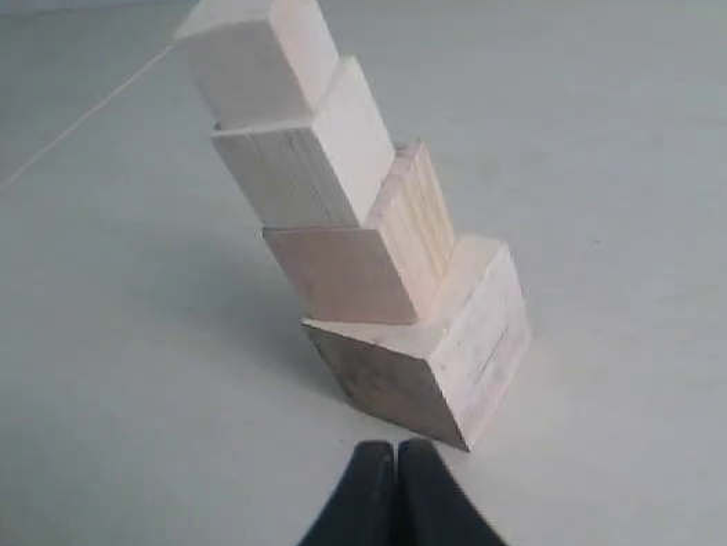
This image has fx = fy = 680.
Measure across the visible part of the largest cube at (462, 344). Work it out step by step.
Actual span ≈ 10.7 cm
Edge pixels: (354, 402), (525, 311)
Span in pixels = √((525 − 354)² + (402 − 311)²) = 194 px
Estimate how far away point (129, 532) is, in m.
0.390
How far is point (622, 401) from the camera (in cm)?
34.0
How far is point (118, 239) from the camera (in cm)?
62.8
